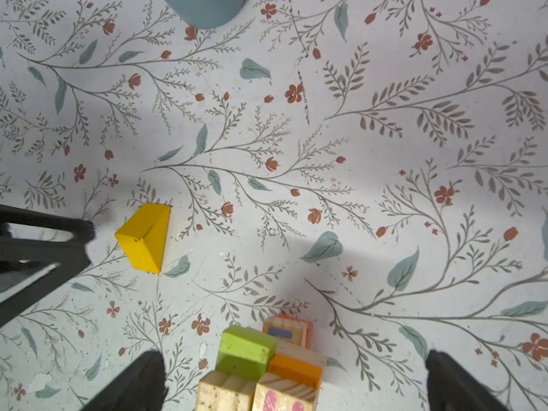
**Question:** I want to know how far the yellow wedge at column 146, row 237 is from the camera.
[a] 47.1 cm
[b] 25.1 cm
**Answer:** b

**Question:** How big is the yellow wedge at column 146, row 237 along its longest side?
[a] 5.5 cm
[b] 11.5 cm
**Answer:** a

